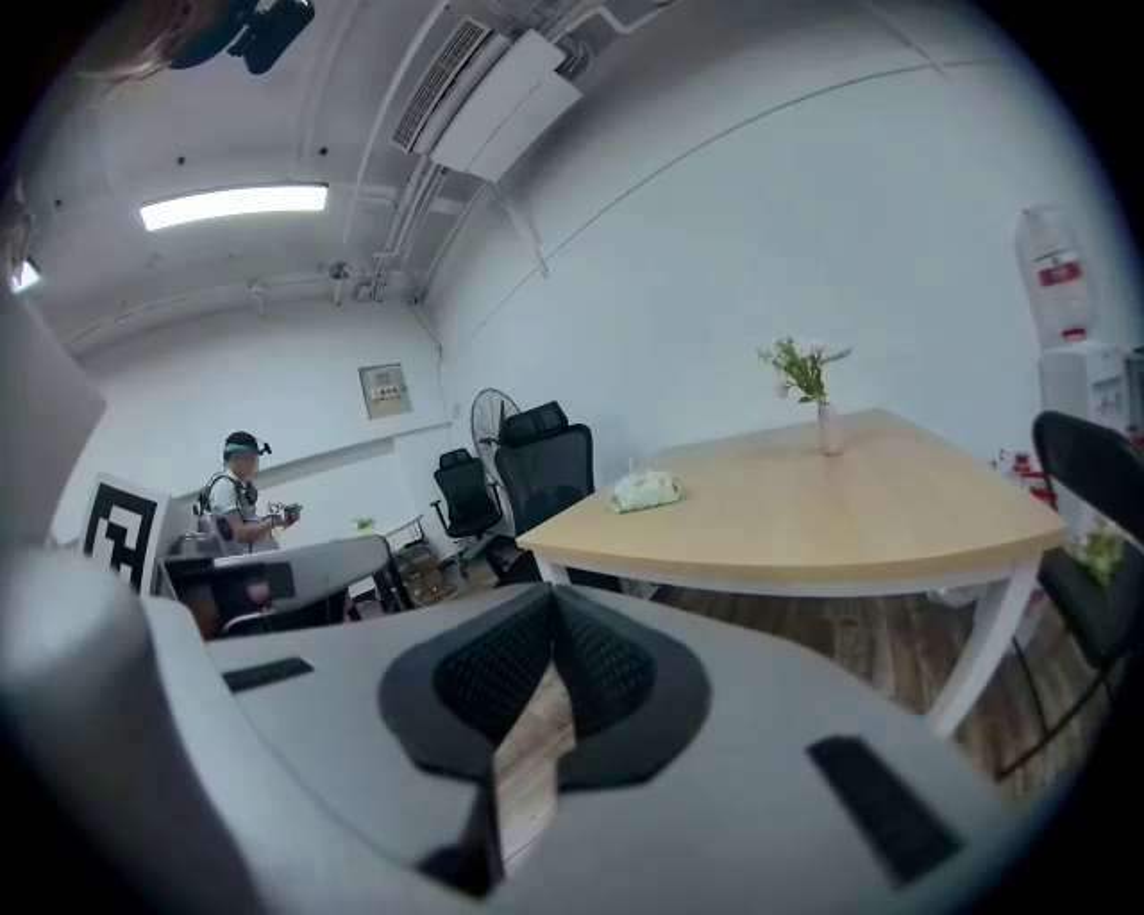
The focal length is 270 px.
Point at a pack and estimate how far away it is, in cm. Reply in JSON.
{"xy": [646, 494], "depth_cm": 60.9}
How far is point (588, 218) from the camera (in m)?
1.257
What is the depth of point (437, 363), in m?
2.750
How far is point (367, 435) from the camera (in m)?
2.224
